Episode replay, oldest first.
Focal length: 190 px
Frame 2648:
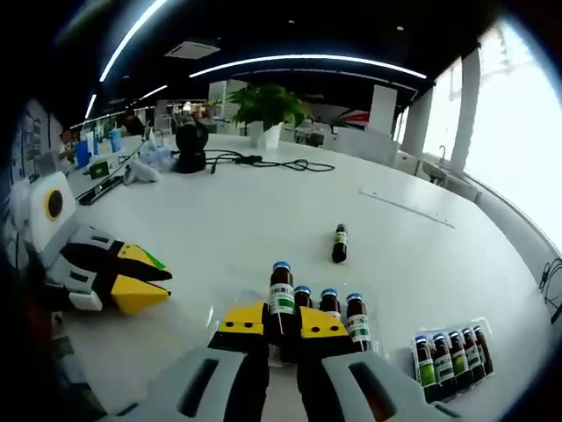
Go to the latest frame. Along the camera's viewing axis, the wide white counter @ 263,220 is 28.3cm out.
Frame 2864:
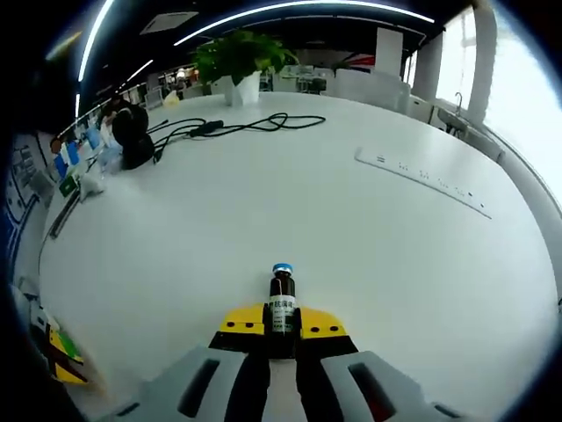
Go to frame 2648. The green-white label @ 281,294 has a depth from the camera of 10.9cm.
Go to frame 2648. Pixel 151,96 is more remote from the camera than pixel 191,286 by 401.3cm.
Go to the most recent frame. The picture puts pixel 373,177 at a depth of 24.6cm.
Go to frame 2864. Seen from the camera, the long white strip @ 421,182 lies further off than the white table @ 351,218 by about 5.5cm.
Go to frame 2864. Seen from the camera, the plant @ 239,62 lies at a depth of 42.7cm.
